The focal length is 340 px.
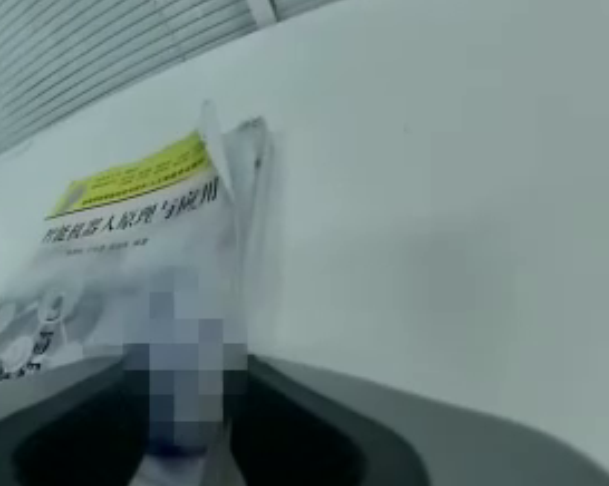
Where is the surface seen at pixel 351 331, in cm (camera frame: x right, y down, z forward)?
(1.8, 3.3, 13.3)

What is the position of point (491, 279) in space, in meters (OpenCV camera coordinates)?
(0.071, 0.015, 0.130)

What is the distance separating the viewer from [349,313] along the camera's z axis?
13.8 cm

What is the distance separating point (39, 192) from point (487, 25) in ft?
1.595

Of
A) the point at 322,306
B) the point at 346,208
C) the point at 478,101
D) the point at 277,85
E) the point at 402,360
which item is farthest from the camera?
the point at 277,85

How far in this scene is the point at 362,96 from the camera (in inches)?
9.45

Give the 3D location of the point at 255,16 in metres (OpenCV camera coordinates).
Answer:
(-0.057, -0.351, 0.455)

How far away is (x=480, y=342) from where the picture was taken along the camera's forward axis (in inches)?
4.66

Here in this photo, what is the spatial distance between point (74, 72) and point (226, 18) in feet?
1.054

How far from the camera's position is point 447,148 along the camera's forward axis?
0.597ft

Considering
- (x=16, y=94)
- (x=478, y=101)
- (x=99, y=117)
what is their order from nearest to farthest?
(x=478, y=101) → (x=99, y=117) → (x=16, y=94)

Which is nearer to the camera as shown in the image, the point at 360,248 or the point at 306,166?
the point at 360,248

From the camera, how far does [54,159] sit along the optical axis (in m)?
0.358

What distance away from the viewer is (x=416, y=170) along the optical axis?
0.584 feet

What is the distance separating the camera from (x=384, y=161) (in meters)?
0.190

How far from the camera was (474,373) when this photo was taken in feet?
0.372

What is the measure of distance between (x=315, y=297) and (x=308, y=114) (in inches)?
6.05

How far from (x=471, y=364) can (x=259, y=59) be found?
36.4cm

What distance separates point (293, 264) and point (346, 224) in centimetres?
3.2

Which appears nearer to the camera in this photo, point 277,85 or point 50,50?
point 277,85

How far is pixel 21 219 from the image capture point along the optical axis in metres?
0.267

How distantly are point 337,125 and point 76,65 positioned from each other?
0.570 meters

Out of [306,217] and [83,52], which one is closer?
[306,217]
